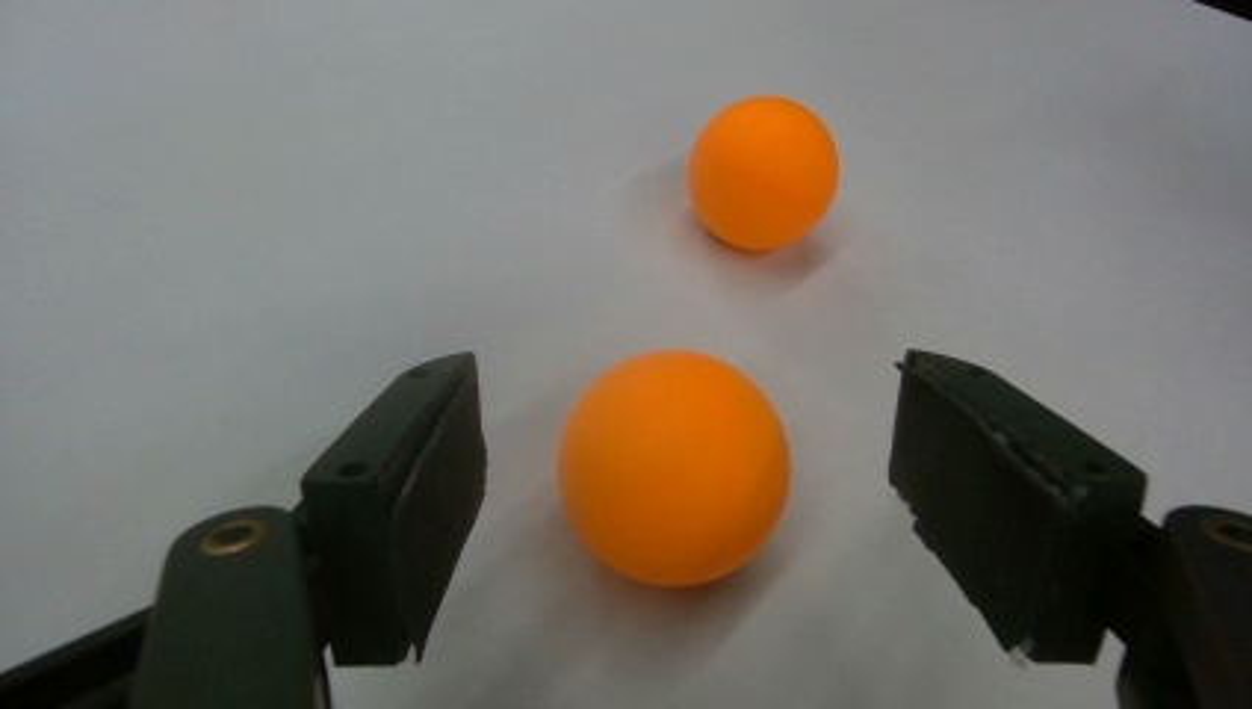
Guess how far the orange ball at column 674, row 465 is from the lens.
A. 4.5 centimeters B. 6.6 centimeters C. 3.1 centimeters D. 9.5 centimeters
D
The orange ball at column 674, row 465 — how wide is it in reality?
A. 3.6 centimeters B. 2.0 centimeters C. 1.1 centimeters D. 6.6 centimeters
A
